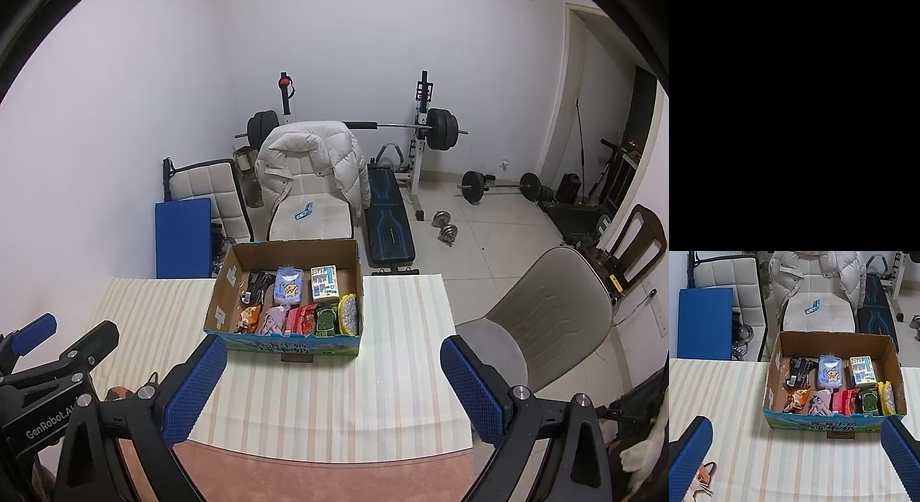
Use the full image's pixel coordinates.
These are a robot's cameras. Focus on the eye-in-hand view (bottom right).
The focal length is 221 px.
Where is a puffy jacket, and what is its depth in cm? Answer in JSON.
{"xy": [848, 263], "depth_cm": 143.8}
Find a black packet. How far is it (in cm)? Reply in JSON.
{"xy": [799, 370], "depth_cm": 68.1}
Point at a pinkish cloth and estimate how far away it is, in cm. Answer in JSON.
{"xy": [820, 403], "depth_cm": 59.9}
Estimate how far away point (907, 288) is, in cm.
248.3
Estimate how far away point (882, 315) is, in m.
1.91
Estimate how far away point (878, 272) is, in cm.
230.4
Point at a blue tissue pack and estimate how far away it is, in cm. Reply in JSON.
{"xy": [831, 375], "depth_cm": 65.2}
